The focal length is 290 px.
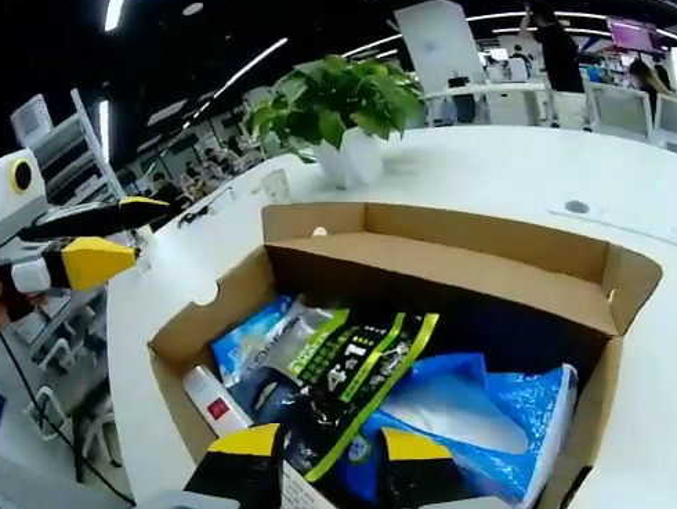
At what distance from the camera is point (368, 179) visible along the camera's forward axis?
0.629 metres

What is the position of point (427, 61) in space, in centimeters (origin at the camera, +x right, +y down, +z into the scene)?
(162.0, -355.2, 430.2)

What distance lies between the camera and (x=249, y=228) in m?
0.656

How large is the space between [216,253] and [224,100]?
6169mm

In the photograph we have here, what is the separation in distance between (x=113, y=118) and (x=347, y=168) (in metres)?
5.127

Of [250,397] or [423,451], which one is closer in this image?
[423,451]

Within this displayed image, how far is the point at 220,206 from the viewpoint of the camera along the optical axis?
0.993 m

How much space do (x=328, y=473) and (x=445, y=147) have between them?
778 mm

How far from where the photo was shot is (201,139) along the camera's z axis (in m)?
5.402

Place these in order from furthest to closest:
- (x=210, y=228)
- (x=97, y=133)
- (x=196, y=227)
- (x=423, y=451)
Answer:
(x=97, y=133), (x=196, y=227), (x=210, y=228), (x=423, y=451)

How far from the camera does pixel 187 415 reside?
0.501 feet

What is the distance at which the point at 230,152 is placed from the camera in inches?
201.68

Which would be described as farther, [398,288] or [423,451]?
[398,288]

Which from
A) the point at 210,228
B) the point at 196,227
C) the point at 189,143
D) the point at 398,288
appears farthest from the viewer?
the point at 189,143

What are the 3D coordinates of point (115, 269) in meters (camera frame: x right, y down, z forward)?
(-0.126, 0.004, 0.130)

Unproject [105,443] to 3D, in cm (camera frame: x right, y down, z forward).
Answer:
(-140.3, 107.7, 104.9)

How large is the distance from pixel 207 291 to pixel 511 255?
1.461 feet

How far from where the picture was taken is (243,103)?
5.500 m

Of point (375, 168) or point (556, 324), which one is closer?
point (556, 324)

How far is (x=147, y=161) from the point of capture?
4980 mm

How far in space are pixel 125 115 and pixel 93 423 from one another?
4.784 metres

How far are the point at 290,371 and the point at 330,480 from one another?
8.9 centimetres

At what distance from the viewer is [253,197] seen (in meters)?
0.945
